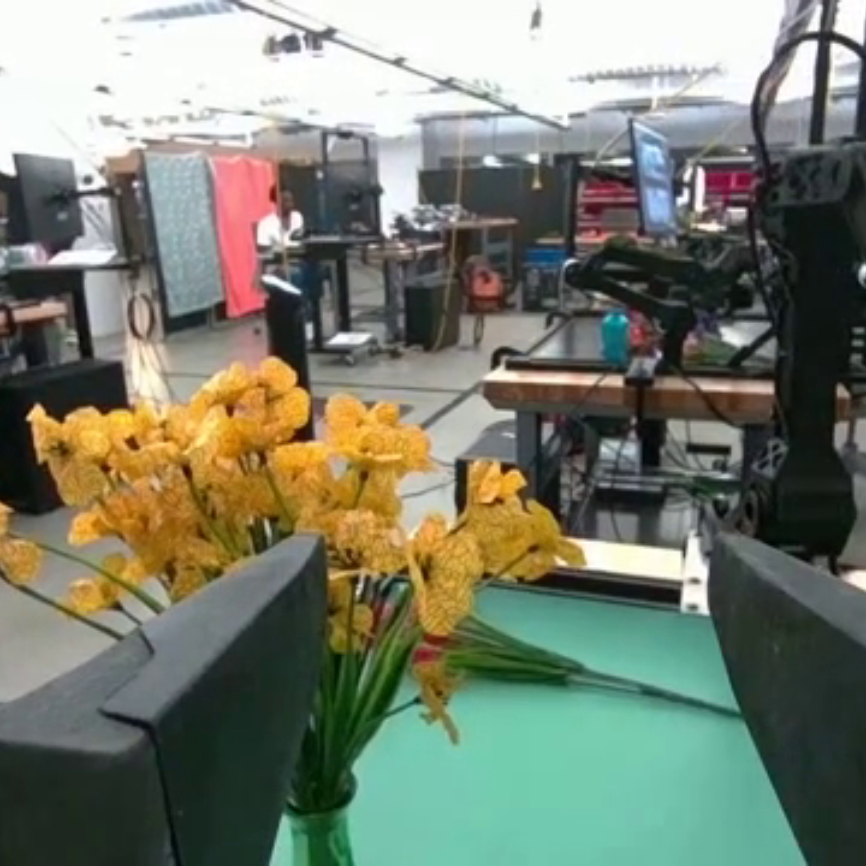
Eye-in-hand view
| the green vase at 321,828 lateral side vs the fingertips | left |
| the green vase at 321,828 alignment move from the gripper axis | left by 7 cm, down by 22 cm |
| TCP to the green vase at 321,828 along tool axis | 17 cm |
